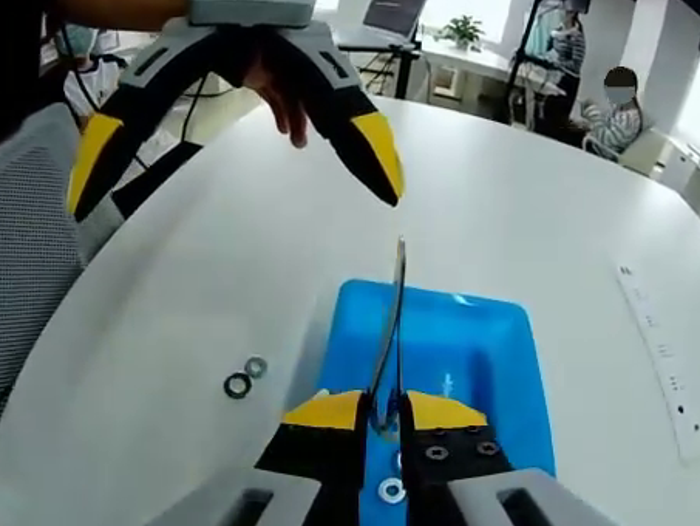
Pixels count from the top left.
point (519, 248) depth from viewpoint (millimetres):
325
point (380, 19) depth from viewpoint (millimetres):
757
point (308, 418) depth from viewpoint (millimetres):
88
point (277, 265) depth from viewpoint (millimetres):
278
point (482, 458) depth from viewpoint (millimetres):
65
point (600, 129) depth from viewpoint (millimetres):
1434
